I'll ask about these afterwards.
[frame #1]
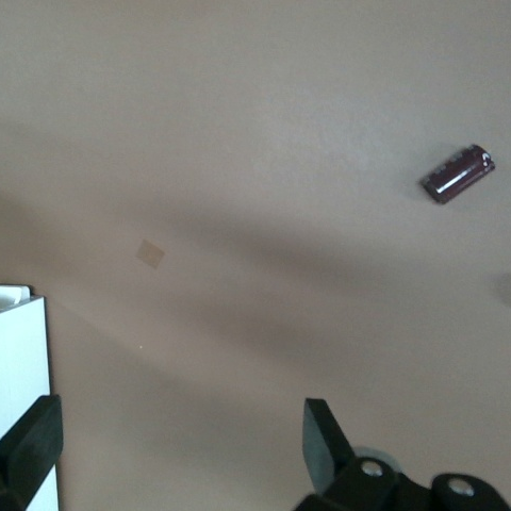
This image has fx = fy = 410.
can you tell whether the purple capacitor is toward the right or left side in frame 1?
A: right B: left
A
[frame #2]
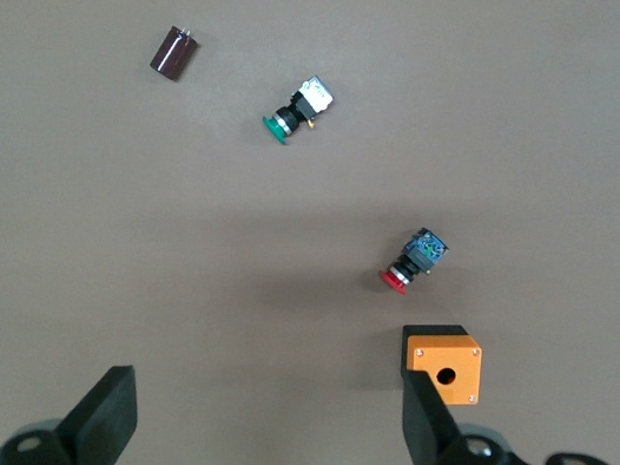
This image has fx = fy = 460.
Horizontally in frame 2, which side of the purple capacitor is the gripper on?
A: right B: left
A
